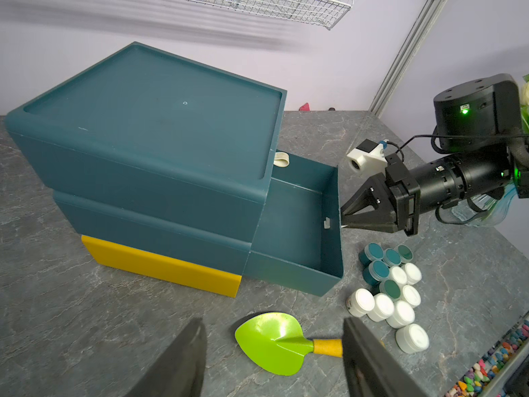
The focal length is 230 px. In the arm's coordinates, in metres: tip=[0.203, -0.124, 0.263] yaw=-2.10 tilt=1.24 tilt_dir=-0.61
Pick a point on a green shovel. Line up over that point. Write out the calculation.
Green shovel: pixel (270, 337)
Spot straight below the gripper: (222, 395)
Offset right in the image ≈ 0.057 m
Offset up in the image ≈ 0.060 m
Image right, in the arm's axes = (cos(yaw), sin(yaw)) = (cos(-2.10), sin(-2.10)) = (-0.505, -0.863)
Image up, in the arm's axes = (-sin(yaw), cos(yaw)) = (0.863, -0.505)
Move = offset right · image right + offset up · image up = 0.057 · (-0.505, -0.863) + 0.060 · (0.863, -0.505) = (0.023, -0.079) m
Goal = tip + move = (0.203, -0.124) + (0.023, -0.079) = (0.226, -0.203) m
Distance to move = √(0.023² + (-0.079)²) = 0.082 m
Lined up before the move (within 0.02 m)? 0.082 ≥ 0.02, so no
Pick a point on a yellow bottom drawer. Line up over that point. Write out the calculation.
Yellow bottom drawer: pixel (116, 256)
Spot straight below the gripper: (222, 395)
Offset right in the image ≈ -0.154 m
Offset up in the image ≈ 0.120 m
Image right, in the arm's axes = (cos(yaw), sin(yaw)) = (cos(-2.10), sin(-2.10)) = (-0.505, -0.863)
Image up, in the arm's axes = (-sin(yaw), cos(yaw)) = (0.863, -0.505)
Move = offset right · image right + offset up · image up = -0.154 · (-0.505, -0.863) + 0.120 · (0.863, -0.505) = (0.181, 0.072) m
Goal = tip + move = (0.203, -0.124) + (0.181, 0.072) = (0.384, -0.052) m
Distance to move = √(0.181² + 0.072²) = 0.195 m
Lined up before the move (within 0.02 m)? 0.195 ≥ 0.02, so no
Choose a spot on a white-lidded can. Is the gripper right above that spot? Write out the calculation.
White-lidded can: pixel (380, 313)
Spot straight below the gripper: (222, 395)
Offset right in the image ≈ 0.232 m
Offset up in the image ≈ 0.097 m
Image right, in the arm's axes = (cos(yaw), sin(yaw)) = (cos(-2.10), sin(-2.10)) = (-0.505, -0.863)
Image up, in the arm's axes = (-sin(yaw), cos(yaw)) = (0.863, -0.505)
Move = offset right · image right + offset up · image up = 0.232 · (-0.505, -0.863) + 0.097 · (0.863, -0.505) = (-0.033, -0.249) m
Goal = tip + move = (0.203, -0.124) + (-0.033, -0.249) = (0.170, -0.373) m
Distance to move = √((-0.033)² + (-0.249)²) = 0.251 m
Lined up (within 0.02 m)? 0.251 ≥ 0.02, so no
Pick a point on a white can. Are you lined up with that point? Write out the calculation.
White can: pixel (412, 337)
Spot straight below the gripper: (222, 395)
Offset right in the image ≈ 0.272 m
Offset up in the image ≈ 0.068 m
Image right, in the arm's axes = (cos(yaw), sin(yaw)) = (cos(-2.10), sin(-2.10)) = (-0.505, -0.863)
Image up, in the arm's axes = (-sin(yaw), cos(yaw)) = (0.863, -0.505)
Move = offset right · image right + offset up · image up = 0.272 · (-0.505, -0.863) + 0.068 · (0.863, -0.505) = (-0.079, -0.269) m
Goal = tip + move = (0.203, -0.124) + (-0.079, -0.269) = (0.124, -0.393) m
Distance to move = √((-0.079)² + (-0.269)²) = 0.280 m
Lined up (within 0.02 m)? 0.280 ≥ 0.02, so no
